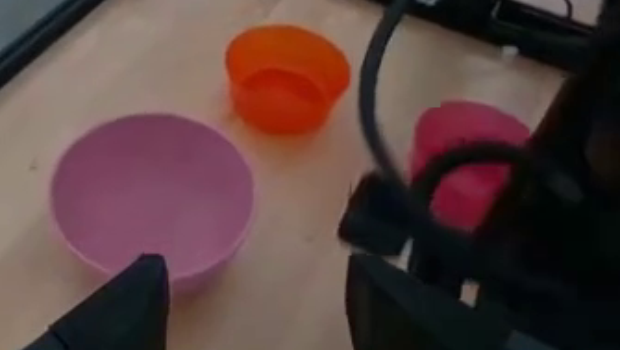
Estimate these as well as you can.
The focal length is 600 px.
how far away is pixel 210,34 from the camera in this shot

26.0 inches

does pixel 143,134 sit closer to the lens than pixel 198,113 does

yes

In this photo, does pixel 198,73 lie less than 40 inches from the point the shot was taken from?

yes

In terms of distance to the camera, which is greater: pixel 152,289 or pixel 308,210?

pixel 308,210

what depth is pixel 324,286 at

19.0 inches

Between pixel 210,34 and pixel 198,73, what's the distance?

2.7 inches

